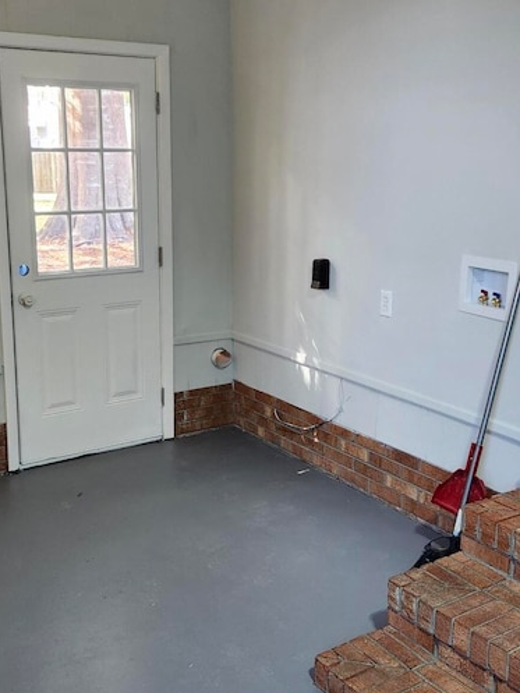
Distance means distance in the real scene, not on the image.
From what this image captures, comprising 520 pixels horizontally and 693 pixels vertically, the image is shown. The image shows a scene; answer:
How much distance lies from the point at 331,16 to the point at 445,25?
0.72 meters

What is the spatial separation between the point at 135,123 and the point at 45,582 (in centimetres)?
231

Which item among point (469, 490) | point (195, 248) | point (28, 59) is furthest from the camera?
point (195, 248)

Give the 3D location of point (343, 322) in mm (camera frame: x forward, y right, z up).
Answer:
(3855, 399, 115)

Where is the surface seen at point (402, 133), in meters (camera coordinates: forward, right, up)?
(3.39, 0.60, 0.90)

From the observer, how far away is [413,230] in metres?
3.40

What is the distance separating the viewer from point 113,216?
13.4 ft

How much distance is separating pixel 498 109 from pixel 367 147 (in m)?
0.71

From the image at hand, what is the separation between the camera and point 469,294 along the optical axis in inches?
126

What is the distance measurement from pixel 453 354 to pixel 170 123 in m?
1.96

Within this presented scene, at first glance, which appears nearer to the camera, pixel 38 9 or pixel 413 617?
pixel 413 617

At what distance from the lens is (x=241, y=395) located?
4.68 meters

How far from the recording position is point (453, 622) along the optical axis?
7.80 ft

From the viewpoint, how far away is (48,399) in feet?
13.3

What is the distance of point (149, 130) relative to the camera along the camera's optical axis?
4.12m

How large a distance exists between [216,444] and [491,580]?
2134 millimetres

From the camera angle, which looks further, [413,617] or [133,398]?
[133,398]

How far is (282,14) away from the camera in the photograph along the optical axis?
13.0 feet

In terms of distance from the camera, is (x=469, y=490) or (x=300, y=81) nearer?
(x=469, y=490)

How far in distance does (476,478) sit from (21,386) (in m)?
2.21

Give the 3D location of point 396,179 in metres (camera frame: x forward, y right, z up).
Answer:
(3.45, 0.59, 0.72)

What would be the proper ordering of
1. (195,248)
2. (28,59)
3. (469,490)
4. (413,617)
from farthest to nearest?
(195,248)
(28,59)
(469,490)
(413,617)

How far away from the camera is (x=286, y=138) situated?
406 centimetres
